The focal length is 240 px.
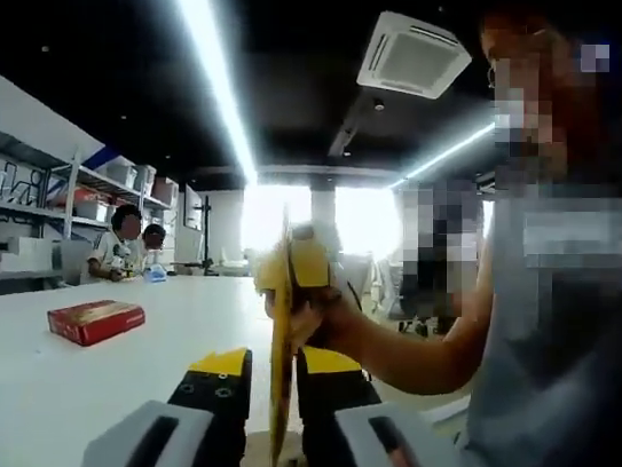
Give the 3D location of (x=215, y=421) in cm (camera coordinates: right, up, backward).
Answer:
(-2.7, -5.8, -5.3)

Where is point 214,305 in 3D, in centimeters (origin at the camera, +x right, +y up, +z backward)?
(-35.8, -27.2, -83.0)

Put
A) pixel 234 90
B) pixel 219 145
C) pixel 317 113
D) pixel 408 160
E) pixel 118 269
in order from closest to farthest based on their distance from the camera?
pixel 118 269
pixel 234 90
pixel 317 113
pixel 219 145
pixel 408 160

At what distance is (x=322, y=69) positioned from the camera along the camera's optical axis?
2.033m

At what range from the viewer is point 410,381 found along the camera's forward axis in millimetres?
255

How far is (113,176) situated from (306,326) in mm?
3672

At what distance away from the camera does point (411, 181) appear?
15.609 ft

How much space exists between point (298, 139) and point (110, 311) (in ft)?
11.944

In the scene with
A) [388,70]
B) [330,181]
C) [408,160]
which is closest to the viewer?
[388,70]

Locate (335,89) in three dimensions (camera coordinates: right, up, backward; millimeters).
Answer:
(317, 1622, -2383)

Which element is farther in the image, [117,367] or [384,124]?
[384,124]

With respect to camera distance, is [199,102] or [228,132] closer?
[199,102]

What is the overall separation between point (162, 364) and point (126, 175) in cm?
332.5

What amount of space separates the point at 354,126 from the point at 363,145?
706mm

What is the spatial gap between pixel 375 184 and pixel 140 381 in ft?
18.177

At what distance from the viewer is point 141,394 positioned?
21.1 centimetres

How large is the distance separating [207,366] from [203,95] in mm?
2939

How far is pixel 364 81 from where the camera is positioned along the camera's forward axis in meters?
1.929

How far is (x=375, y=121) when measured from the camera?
303.0 centimetres

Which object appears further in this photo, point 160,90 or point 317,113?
point 317,113

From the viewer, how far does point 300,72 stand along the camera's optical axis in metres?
2.083

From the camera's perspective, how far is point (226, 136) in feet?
10.809

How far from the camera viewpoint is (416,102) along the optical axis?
2440mm
